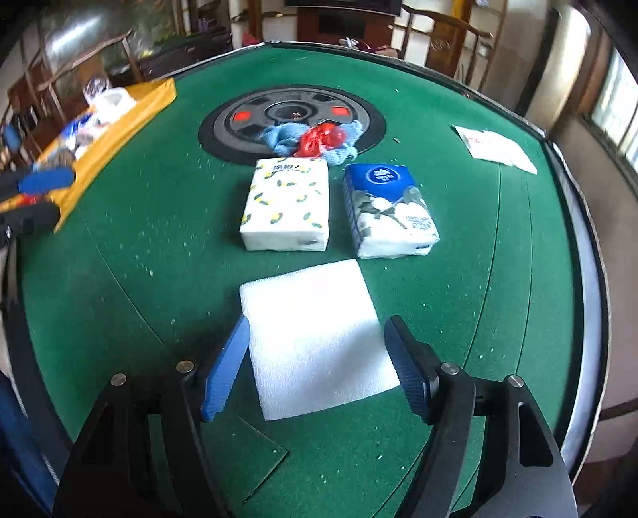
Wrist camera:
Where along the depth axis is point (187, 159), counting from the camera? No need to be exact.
About 21 centimeters.
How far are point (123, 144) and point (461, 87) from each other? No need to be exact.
About 69 centimeters.
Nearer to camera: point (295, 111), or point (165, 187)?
Point (165, 187).
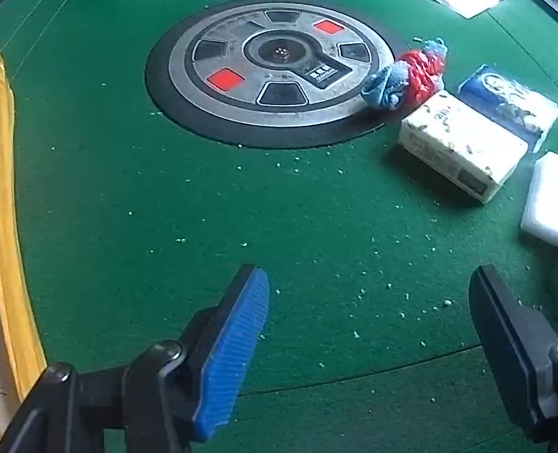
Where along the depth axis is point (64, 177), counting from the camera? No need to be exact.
About 24 centimeters.
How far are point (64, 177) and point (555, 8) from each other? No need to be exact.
About 64 centimeters.
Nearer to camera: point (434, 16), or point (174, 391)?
Point (174, 391).
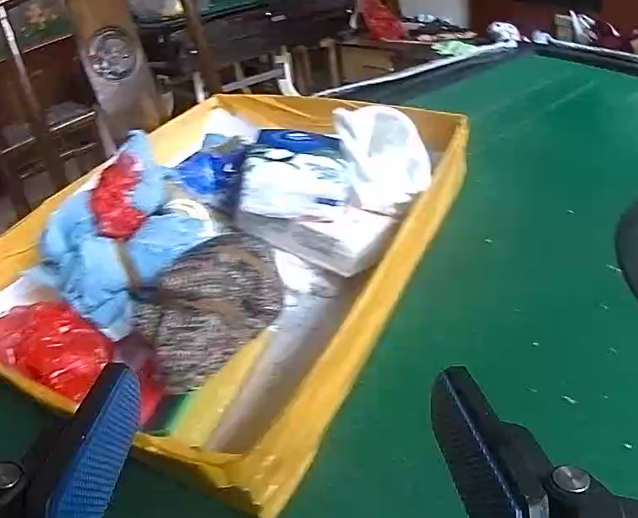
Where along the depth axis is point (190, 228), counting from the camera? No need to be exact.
About 26 centimeters.
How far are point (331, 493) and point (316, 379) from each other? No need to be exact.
About 4 centimeters.
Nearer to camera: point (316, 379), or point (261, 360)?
Point (316, 379).
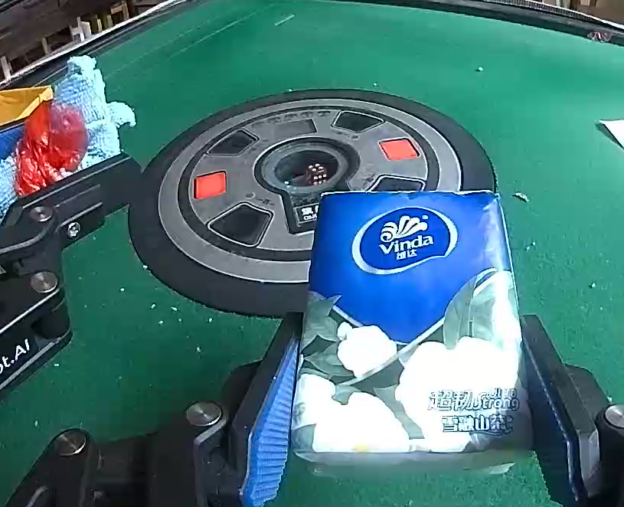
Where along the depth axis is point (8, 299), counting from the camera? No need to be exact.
About 9 centimeters.
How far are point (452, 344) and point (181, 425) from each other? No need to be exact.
About 6 centimeters.
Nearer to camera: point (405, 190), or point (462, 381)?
Point (462, 381).
